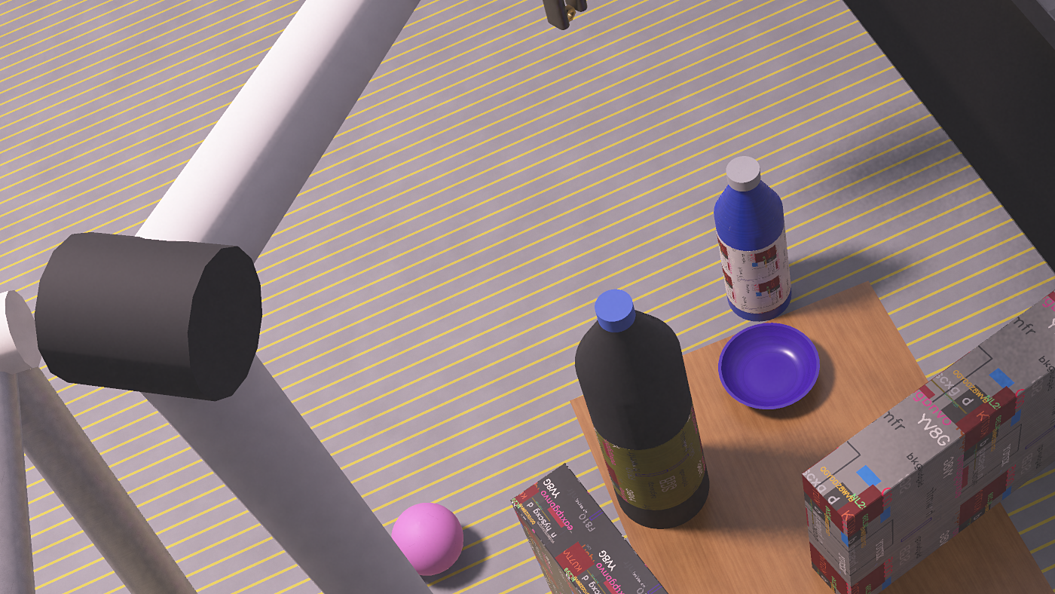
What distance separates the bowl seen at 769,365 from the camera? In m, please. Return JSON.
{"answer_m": 1.5}

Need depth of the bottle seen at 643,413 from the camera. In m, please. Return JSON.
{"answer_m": 1.3}

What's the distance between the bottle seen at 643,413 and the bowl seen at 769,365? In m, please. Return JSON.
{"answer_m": 0.3}

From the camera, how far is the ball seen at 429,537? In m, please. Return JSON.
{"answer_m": 1.4}

